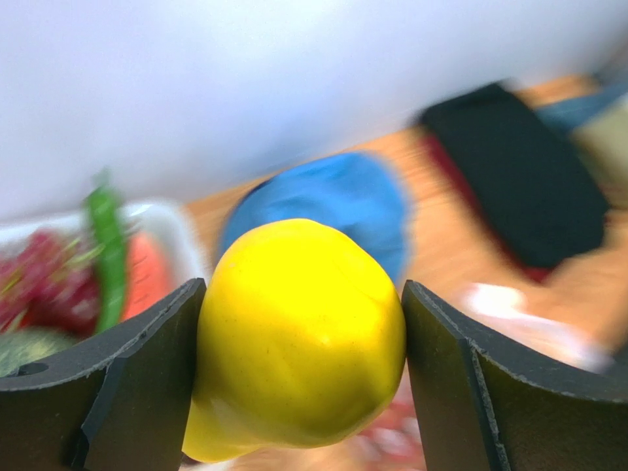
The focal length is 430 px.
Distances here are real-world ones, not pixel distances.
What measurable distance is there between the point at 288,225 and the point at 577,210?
2.002 ft

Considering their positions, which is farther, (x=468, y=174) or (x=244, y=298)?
(x=468, y=174)

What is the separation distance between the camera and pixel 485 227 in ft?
1.985

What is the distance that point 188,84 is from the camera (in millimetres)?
377

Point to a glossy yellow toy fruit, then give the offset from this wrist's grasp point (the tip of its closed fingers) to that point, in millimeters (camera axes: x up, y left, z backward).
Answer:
[300, 339], offset (-7, 0, 38)

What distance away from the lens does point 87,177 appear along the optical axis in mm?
419

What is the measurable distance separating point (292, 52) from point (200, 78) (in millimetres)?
92

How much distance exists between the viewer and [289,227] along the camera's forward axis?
13.5cm

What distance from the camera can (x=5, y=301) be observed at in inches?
14.39

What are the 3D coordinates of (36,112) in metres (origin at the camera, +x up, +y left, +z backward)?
(0.097, 0.218, -0.328)

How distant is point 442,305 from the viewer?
0.394ft

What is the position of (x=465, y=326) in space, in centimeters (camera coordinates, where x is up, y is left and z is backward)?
(-2.2, -3.7, -10.3)

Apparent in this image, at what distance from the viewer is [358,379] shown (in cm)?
11.2

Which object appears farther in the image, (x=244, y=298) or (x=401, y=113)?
(x=401, y=113)

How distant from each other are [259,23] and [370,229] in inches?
8.49

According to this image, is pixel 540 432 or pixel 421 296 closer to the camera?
pixel 540 432

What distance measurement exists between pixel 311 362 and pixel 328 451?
1.295 feet

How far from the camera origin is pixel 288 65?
420mm
